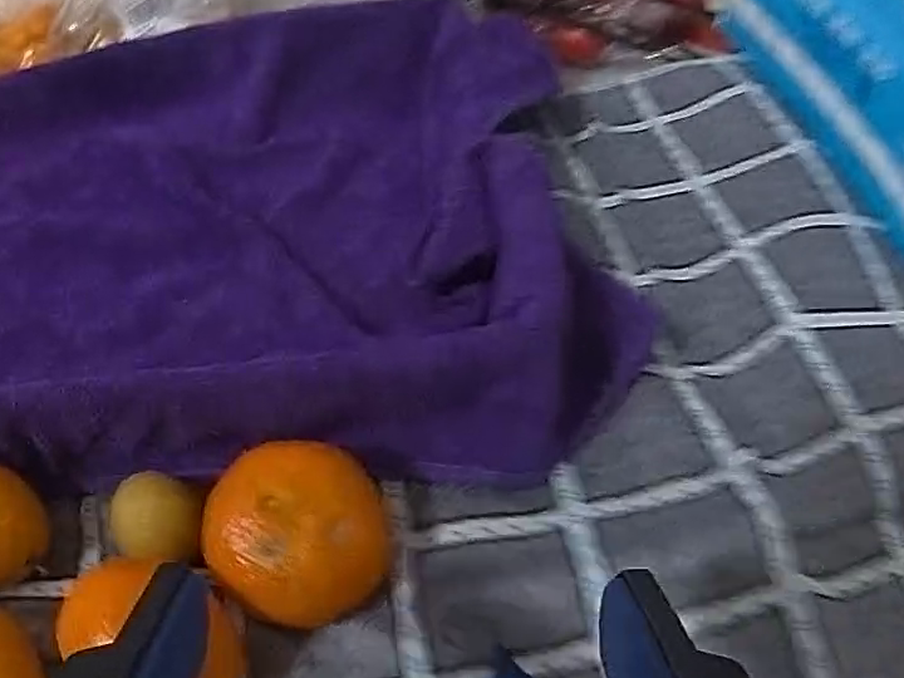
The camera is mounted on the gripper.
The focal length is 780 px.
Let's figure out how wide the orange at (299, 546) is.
0.041 m
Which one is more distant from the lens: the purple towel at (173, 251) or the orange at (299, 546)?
the purple towel
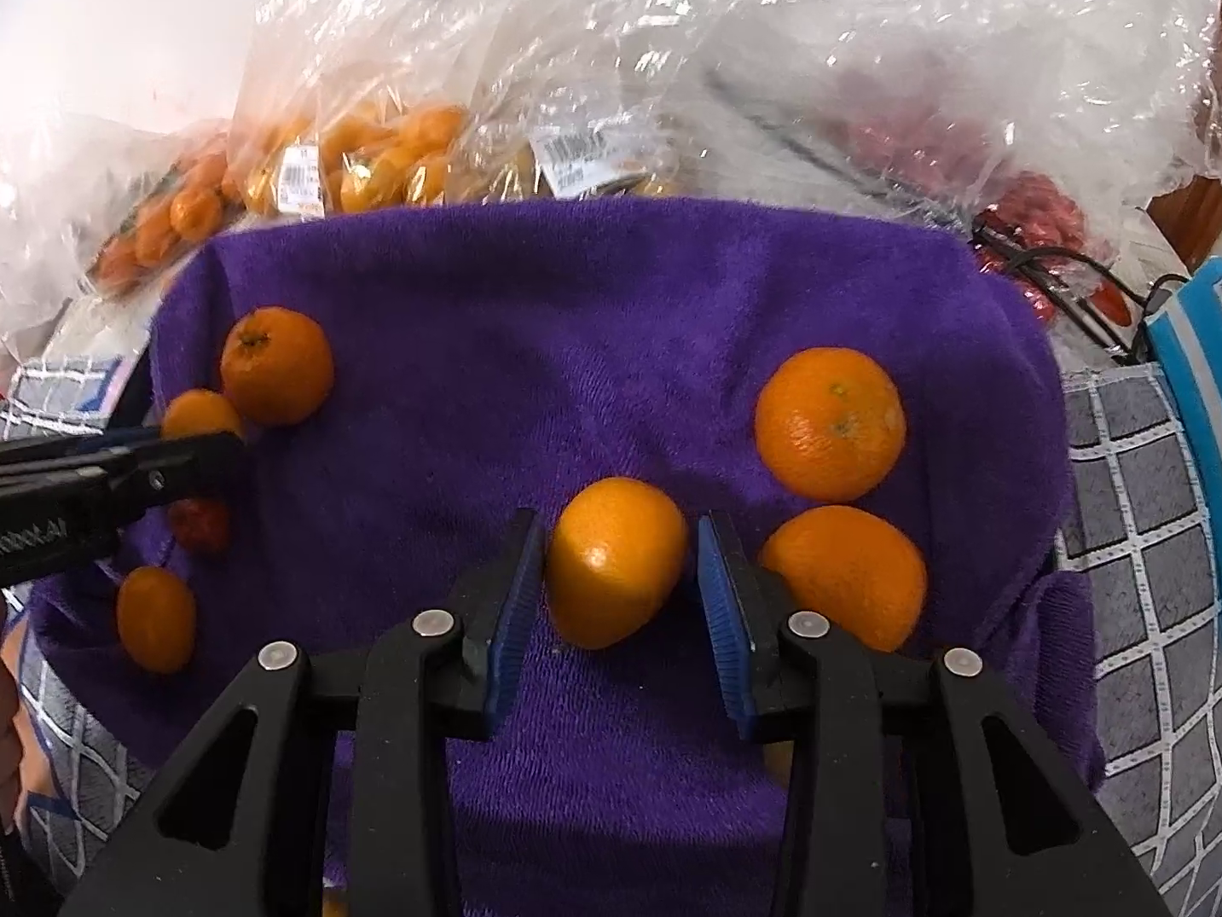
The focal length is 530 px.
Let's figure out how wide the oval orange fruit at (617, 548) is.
0.028 m
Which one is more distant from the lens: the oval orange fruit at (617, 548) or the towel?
the towel
